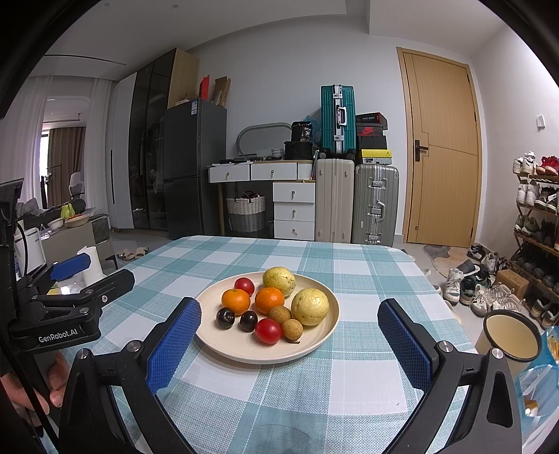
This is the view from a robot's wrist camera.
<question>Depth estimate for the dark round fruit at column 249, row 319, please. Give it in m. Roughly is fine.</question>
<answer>Roughly 0.27 m from the viewpoint.</answer>
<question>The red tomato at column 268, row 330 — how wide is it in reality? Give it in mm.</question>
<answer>Just about 34 mm.</answer>
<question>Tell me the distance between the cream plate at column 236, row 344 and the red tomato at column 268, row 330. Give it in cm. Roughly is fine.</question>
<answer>About 5 cm, straight-line.</answer>
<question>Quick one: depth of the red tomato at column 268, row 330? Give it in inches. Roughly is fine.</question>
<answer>Roughly 10 in from the viewpoint.</answer>
